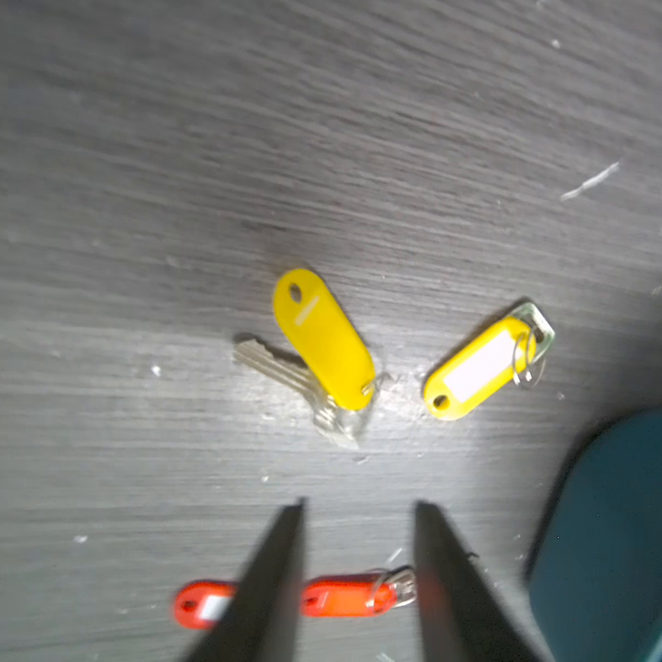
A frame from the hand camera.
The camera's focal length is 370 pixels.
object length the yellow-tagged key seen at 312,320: 53 millimetres
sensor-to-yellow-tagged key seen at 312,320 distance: 121 millimetres
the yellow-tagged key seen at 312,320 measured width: 20 millimetres
